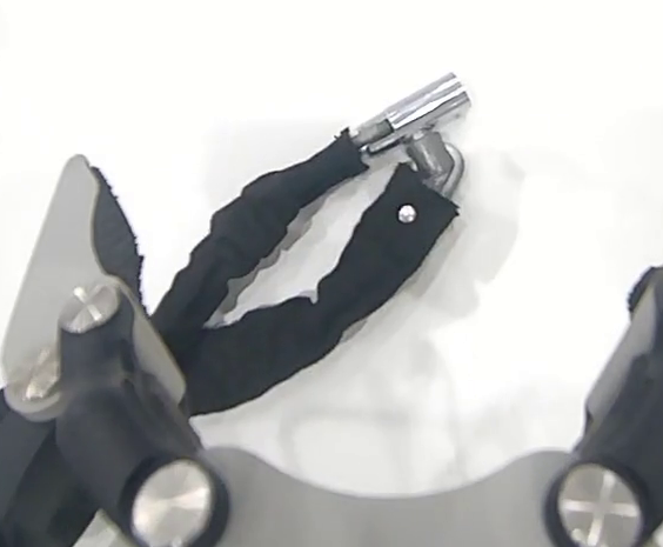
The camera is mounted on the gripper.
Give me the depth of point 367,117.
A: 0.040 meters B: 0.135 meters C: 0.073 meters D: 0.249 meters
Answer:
D
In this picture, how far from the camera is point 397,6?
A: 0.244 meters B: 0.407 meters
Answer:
A
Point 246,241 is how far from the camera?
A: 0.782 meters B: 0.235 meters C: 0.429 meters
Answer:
B
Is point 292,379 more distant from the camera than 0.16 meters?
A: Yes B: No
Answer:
A
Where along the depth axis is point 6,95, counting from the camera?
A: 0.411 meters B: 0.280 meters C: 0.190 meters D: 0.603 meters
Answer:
B
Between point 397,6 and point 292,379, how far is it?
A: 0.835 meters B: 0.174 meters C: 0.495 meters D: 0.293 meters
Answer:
B
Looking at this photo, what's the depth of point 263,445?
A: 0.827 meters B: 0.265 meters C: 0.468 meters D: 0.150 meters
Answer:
B
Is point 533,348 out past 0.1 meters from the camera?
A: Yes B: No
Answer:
A
